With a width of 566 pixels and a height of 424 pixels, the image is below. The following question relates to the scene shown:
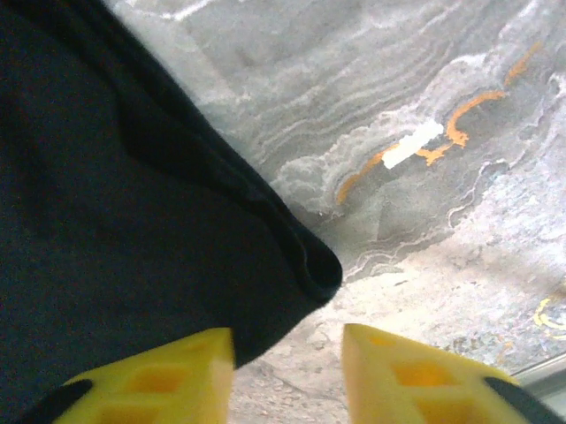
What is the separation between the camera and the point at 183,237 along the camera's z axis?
0.327 ft

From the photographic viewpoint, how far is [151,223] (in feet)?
0.32

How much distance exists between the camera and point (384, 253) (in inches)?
4.19

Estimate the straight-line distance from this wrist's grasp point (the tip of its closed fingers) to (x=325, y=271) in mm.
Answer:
25

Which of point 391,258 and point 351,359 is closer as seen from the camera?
point 351,359

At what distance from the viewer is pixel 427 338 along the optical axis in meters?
0.12

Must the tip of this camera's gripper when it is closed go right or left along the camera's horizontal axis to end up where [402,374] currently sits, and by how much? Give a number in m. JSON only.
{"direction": "right", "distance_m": 0.023}

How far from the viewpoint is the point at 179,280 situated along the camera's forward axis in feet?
0.35

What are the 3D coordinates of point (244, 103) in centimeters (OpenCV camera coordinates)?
(-1.0, -2.7, 8.5)

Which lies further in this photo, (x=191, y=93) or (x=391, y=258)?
(x=391, y=258)

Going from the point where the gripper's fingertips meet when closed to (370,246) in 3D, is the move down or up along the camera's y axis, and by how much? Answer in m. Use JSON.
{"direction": "up", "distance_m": 0.025}

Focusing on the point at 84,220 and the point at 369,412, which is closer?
the point at 369,412

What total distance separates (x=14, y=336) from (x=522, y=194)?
163 mm

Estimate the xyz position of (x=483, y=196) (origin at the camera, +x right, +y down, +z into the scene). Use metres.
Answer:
(0.056, -0.004, 0.097)

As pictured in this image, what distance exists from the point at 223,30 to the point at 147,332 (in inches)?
3.72

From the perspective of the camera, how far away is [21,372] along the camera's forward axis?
0.401 feet

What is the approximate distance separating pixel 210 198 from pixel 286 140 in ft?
0.09

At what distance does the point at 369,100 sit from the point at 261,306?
2.71 inches

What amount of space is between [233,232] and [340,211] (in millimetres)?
32

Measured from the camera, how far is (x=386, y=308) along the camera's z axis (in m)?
0.12

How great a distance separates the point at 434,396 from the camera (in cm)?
5.9

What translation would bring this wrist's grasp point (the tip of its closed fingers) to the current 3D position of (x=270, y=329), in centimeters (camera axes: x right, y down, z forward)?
(-0.6, 0.4, 2.1)

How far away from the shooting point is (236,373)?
13.5 centimetres

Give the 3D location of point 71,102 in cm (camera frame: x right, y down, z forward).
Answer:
(-5.2, -2.7, 8.3)

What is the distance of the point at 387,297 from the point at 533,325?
55 millimetres
